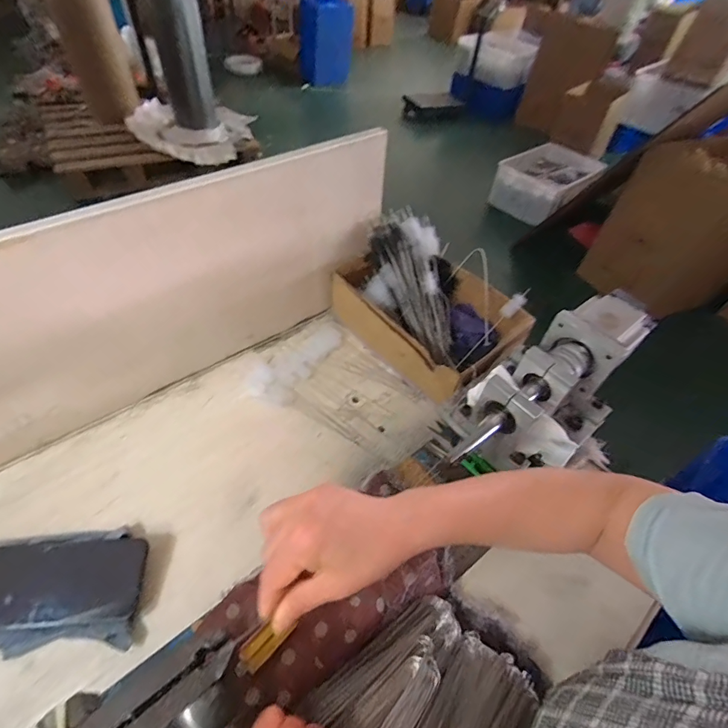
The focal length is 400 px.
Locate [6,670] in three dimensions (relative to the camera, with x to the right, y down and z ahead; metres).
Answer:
(-0.342, 0.293, 0.387)

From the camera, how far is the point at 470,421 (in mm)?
483

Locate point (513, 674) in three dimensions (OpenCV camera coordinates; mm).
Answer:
(137, 285, 371)

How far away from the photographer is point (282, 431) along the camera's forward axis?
0.561 metres

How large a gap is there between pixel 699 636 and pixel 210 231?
603 mm

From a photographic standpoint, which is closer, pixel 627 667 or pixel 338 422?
pixel 627 667

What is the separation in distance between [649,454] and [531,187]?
1642mm

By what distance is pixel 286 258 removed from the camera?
620mm

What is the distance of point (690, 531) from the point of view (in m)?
0.263

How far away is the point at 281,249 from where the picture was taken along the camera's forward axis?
607 millimetres

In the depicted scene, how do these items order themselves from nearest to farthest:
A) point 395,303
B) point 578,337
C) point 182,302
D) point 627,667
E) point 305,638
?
point 627,667
point 305,638
point 578,337
point 182,302
point 395,303

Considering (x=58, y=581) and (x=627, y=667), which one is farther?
(x=58, y=581)

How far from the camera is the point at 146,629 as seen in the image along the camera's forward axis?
1.352 feet

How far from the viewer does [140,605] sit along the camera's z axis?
1.388 ft

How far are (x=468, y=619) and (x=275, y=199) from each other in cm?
55.9

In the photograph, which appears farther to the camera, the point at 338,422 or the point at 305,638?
the point at 338,422

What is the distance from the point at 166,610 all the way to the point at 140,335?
0.340m

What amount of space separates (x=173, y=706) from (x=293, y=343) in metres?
0.486

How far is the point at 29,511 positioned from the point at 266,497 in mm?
270

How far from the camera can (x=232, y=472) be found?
52.1 centimetres

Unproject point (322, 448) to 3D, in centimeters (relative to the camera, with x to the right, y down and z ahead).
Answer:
(-5.7, 11.6, 55.7)

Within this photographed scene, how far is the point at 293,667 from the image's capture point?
0.357 meters

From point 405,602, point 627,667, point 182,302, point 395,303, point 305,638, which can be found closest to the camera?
point 627,667
